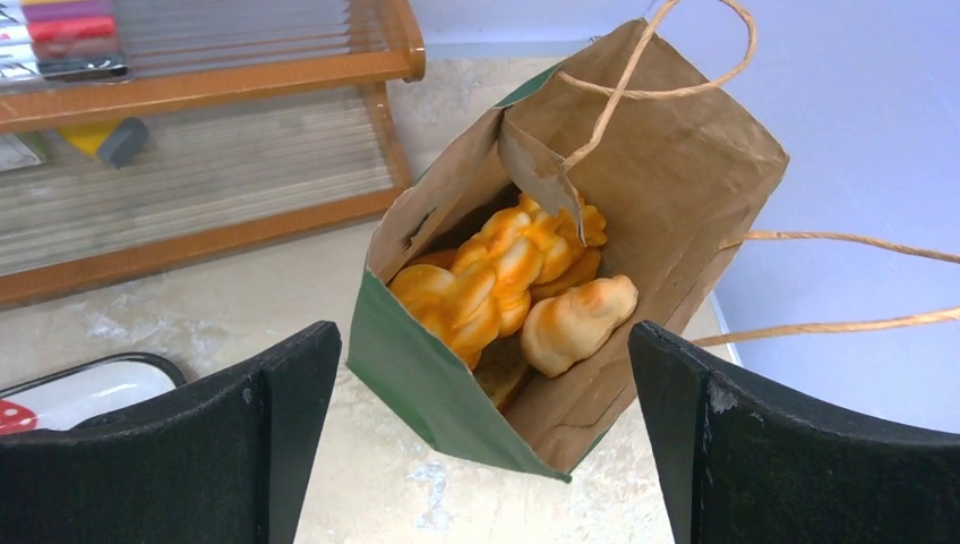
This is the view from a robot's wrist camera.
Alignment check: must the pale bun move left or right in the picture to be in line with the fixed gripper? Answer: Left
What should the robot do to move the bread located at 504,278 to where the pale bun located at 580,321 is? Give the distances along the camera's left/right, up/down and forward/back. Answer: 4.3 centimeters right; 2.5 centimeters down; 2.1 centimeters back
